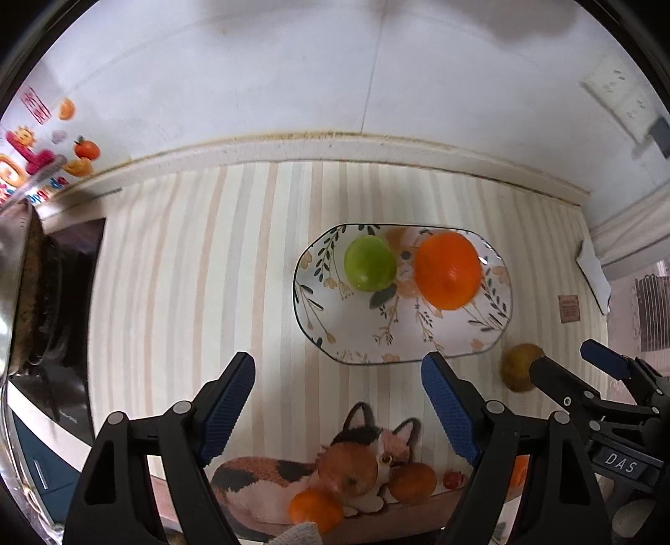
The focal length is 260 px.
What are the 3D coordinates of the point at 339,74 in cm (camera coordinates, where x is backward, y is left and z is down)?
(-21.1, -0.4, -22.9)

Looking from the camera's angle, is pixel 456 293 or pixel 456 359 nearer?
pixel 456 293

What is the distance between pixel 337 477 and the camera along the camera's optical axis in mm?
199

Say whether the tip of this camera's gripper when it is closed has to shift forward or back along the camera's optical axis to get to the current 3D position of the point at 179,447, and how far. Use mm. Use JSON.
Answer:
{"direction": "back", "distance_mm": 79}

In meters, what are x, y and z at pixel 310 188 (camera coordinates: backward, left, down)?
(-0.330, 0.036, -0.131)

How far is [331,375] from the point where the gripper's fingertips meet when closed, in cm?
16.0

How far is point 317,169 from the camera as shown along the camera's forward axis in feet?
1.111

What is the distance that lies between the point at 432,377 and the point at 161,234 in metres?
0.376

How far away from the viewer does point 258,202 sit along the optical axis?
0.322 meters

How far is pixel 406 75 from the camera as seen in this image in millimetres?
205

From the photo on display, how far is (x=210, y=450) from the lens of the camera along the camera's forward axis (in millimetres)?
61

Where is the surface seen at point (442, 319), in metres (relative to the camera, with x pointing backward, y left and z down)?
(-0.291, -0.128, 0.042)

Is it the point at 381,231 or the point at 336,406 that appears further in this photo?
the point at 381,231

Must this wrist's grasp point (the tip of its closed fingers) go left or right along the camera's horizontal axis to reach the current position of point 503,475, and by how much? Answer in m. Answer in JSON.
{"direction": "right", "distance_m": 0.043}

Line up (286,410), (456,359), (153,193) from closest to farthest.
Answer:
1. (286,410)
2. (456,359)
3. (153,193)

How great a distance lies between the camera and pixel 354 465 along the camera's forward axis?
0.203 metres

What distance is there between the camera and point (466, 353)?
262 mm

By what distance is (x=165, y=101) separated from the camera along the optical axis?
0.202 meters

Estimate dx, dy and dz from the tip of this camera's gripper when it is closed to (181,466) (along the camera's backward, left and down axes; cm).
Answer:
(8.6, 4.0, 1.2)

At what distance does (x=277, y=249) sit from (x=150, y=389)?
25.7cm

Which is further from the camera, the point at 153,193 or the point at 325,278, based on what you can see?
the point at 153,193

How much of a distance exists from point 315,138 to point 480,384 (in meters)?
0.391

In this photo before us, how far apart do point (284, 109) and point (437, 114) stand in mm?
195

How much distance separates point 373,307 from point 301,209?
154 millimetres

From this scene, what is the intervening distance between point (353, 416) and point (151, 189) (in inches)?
17.67

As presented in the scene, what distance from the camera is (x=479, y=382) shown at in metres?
0.280

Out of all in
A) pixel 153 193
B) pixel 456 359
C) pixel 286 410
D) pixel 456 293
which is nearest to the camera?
pixel 456 293
